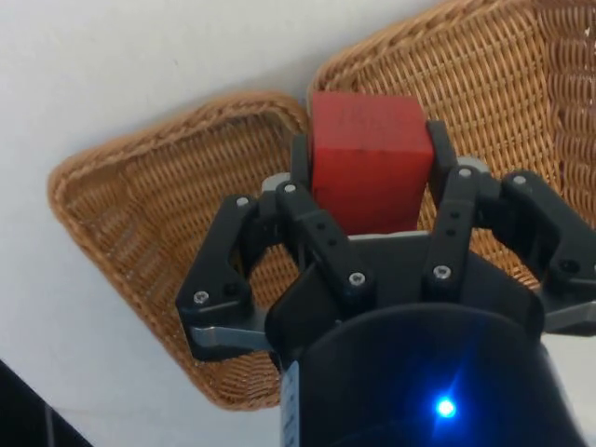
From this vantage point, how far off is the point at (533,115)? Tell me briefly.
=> The camera sees the point at (533,115) at a depth of 17 in.
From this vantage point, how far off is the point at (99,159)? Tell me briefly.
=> The camera sees the point at (99,159) at a depth of 15 in.
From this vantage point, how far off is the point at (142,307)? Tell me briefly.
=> The camera sees the point at (142,307) at a depth of 18 in.
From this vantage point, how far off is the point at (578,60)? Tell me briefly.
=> The camera sees the point at (578,60) at a depth of 15 in.
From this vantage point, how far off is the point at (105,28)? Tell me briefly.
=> The camera sees the point at (105,28) at a depth of 15 in.
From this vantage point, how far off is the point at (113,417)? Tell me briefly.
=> The camera sees the point at (113,417) at a depth of 26 in.
